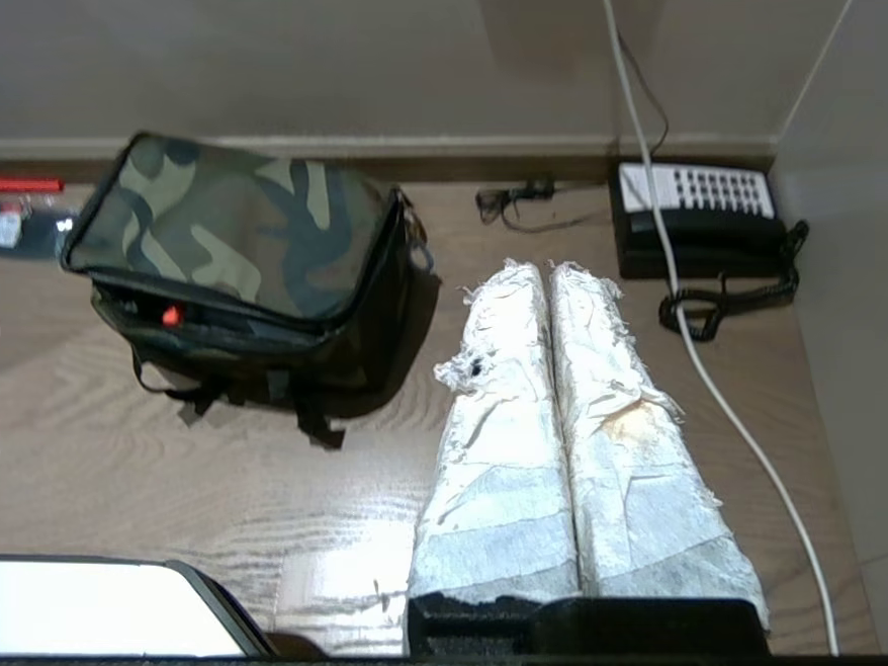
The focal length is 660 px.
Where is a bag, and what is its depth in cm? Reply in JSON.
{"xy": [234, 224], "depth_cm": 67.0}
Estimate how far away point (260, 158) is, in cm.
70.3
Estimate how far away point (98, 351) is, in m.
0.806
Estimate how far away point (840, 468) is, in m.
0.719
